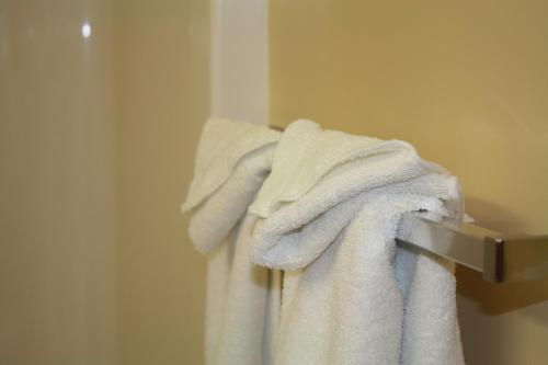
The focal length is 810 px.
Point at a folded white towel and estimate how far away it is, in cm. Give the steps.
Position in the image: (231, 227)
Edges: (227, 120), (238, 363)
Size in the image = √((238 − 227)² + (363 − 120)²) = 243 px
True size ≈ 36.0 cm
Depth = focal length × true size / size in the image = 810 × 36.0 / 243 = 120.0 cm
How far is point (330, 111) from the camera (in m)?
1.285
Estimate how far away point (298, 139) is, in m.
1.055
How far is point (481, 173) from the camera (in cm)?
97.3
